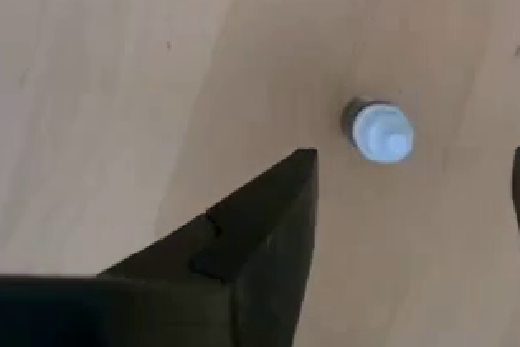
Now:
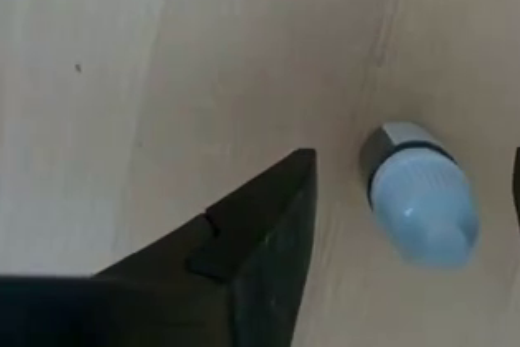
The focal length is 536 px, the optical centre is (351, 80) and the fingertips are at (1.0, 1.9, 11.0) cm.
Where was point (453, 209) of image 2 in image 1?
[404, 142]
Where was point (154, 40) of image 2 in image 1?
[216, 38]
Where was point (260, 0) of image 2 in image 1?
[283, 17]
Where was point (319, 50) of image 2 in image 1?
[320, 50]
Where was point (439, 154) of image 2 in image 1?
[396, 108]
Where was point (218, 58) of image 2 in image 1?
[255, 53]
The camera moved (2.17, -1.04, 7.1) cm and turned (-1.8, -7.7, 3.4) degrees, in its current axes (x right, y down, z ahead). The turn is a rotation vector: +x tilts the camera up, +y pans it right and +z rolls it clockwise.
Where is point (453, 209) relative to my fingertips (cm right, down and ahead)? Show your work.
Same point in image 1: (404, 142)
Lens distortion: small
With the camera's turn undone = (404, 142) rotated by (1.8, 7.7, -3.4) degrees = (481, 121)
Shift in y = 121 − 209 = -88 px
Pixels from centre = 121 − 80 = 41 px
Depth = (focal length × move down − pixels from centre × move ahead) / shift = (536 × (-1.04) − 41 × 7.1) / (-88) = (-557.44 − 291.1) / (-88) = -848.54 / (-88) = 9.6 cm
Right of the camera = (x − centre x) × depth / focal length = (453 − 351) × 9.6 / 536 = 1.8 cm
Down from the camera = (y − centre y) × depth / focal length = (209 − 80) × 9.6 / 536 = 2.3 cm
Offset = (right, down, depth) − fingertips = (1.8, 2.3, 9.6) − (1.0, 1.9, 11.0) = (0.8, 0.4, -1.4) cm
Would the fingertips close on that exact spot? yes
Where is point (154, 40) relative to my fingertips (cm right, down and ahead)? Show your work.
Same point in image 1: (216, 38)
Lens distortion: small
With the camera's turn undone = (216, 38) rotated by (1.8, 7.7, -3.4) degrees = (288, 28)
Shift in x = 288 − 154 = 134 px
Pixels from centre = 288 − 351 = -63 px
Depth = (focal length × move right − pixels from centre × move ahead) / shift = (536 × 2.17 − (-63) × 7.1) / 134 = (1163.12 − (-447.3)) / 134 = 1610.42 / 134 = 12.0 cm
Right of the camera = (x − centre x) × depth / focal length = (154 − 351) × 12.0 / 536 = -4.4 cm
Down from the camera = (y − centre y) × depth / focal length = (40 − 80) × 12.0 / 536 = -0.9 cm
Offset = (right, down, depth) − fingertips = (-4.4, -0.9, 12.0) − (1.0, 1.9, 11.0) = (-5.4, -2.8, 1.0) cm
Would the fingertips close on that exact spot? no
